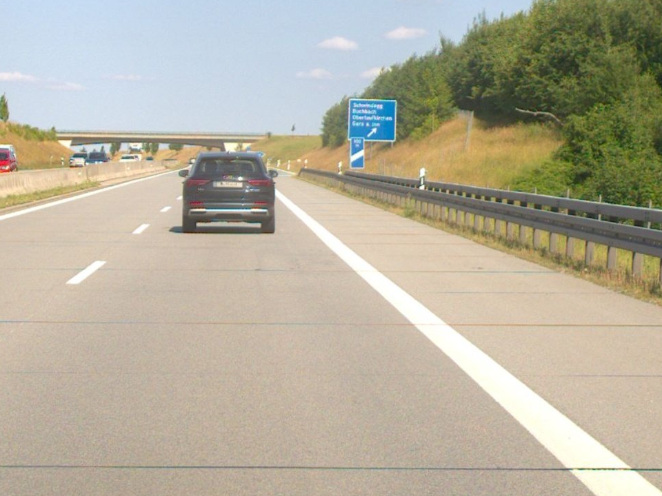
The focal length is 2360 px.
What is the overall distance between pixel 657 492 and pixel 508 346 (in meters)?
8.17

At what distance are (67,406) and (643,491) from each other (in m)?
4.48

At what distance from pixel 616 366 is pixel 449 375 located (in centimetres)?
145

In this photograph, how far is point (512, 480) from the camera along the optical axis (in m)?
11.2

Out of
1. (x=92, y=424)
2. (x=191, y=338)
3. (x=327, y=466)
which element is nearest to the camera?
(x=327, y=466)

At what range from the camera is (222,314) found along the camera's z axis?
2224 cm

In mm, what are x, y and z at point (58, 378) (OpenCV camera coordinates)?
(-1847, 880, 16024)

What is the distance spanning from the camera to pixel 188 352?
1804cm

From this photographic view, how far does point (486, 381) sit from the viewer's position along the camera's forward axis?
16.1m

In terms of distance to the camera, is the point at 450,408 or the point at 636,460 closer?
the point at 636,460

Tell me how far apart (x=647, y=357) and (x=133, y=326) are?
16.5 feet

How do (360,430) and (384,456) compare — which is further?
(360,430)

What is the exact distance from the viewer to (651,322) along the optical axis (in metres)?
21.7

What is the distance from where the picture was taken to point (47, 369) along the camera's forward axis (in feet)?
54.3

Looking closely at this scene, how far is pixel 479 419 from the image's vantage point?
45.4 ft

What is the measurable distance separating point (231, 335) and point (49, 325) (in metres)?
1.76

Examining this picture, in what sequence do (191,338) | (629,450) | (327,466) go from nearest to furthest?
(327,466) < (629,450) < (191,338)

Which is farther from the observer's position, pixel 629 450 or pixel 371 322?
pixel 371 322

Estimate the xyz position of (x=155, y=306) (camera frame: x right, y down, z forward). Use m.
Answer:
(-1.73, 0.58, 23.26)

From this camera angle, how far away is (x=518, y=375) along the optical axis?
54.1 ft

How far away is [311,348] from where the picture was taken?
1844cm

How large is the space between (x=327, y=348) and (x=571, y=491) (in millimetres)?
7683

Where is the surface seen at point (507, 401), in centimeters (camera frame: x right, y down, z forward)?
(110, 95, 1476)
